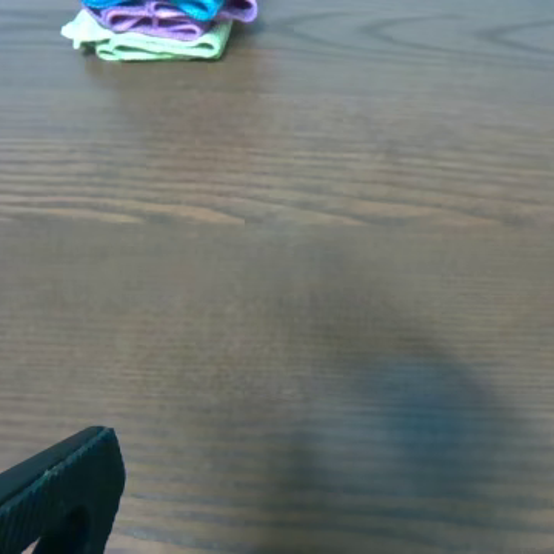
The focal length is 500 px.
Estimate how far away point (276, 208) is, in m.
0.312
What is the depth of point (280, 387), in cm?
23.9
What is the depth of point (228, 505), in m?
0.206
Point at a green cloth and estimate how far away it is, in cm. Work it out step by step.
Position in the image: (119, 46)
Edge pixels: (61, 33), (226, 45)
Size in pixels = sqrt((226 - 61)**2 + (45 - 33)**2) = 165 px
Real size ~ 13.9 cm
Distance = focal length * real size / size in pixels = 500 * 13.9 / 165 = 42.1 cm
